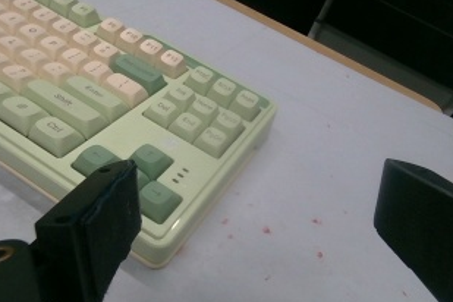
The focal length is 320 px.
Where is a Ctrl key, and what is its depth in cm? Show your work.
Pixel: (53, 134)
Edges: (36, 123), (72, 147)
Apparent size = √((72 − 36)² + (147 − 123)²) = 43 px
True size ≈ 2.2 cm
Depth = focal length × true size ÷ apparent size = 320 × 2.2 ÷ 43 = 16.4 cm
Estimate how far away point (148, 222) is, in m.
0.155
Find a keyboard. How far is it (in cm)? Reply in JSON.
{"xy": [72, 94], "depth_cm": 19.3}
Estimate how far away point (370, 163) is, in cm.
29.1
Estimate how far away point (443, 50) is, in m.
1.404
